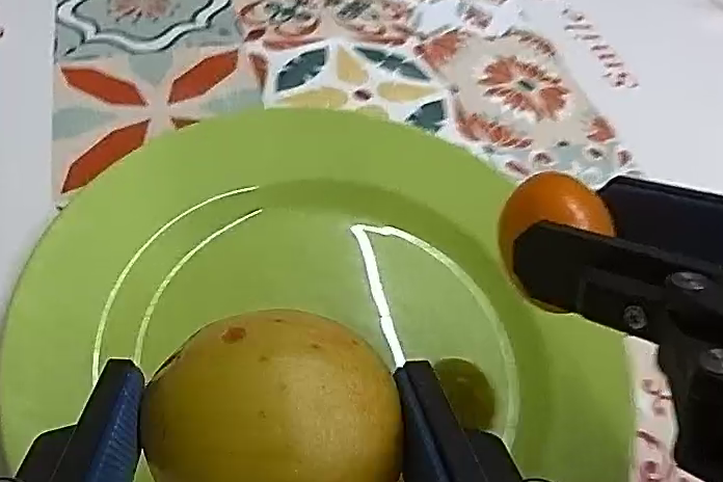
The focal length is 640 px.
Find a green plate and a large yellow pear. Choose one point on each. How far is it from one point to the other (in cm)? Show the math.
Green plate: pixel (364, 222), depth ≈ 25.0 cm
Large yellow pear: pixel (271, 428), depth ≈ 9.4 cm
Difference across the image ≈ 4.8 cm
Depth difference = 25.0 - 9.4 = 15.6 cm
Straight-line distance = √(difference across the image² + depth difference²) = √(4.8² + 15.6²) = 16.3 cm
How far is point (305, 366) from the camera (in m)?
0.099
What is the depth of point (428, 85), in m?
0.320
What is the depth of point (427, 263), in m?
0.242
